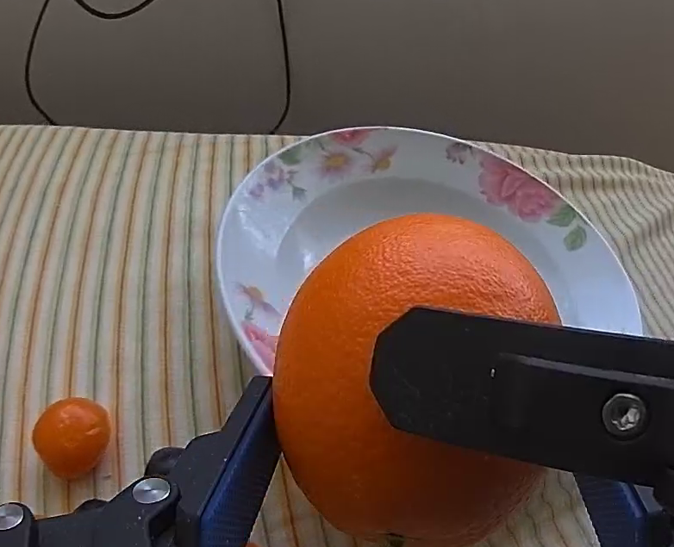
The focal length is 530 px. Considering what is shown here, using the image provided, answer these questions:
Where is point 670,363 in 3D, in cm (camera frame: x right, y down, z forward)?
(3.8, 1.1, 5.1)

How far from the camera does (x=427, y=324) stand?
0.236 feet

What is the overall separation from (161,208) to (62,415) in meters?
0.12

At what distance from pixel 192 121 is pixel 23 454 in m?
0.39

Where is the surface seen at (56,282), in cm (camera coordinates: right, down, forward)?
(-12.1, 0.5, 20.4)

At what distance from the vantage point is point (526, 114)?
1.762ft

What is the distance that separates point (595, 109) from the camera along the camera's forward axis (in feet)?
1.78

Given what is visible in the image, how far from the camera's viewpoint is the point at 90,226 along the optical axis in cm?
22.7

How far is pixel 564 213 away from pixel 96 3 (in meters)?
0.40

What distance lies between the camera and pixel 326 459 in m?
0.09

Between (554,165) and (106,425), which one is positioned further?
(554,165)

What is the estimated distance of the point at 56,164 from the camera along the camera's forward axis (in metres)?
0.25

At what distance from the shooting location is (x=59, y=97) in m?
0.43

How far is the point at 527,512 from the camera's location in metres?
0.17

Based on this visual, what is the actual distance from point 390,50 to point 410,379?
1.482 ft

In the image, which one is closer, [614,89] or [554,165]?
[554,165]

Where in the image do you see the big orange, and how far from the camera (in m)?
(336, 393), 0.087 m

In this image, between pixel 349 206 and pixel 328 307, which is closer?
pixel 328 307

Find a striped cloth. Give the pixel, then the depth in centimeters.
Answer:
(29, 226), 21.8 centimeters
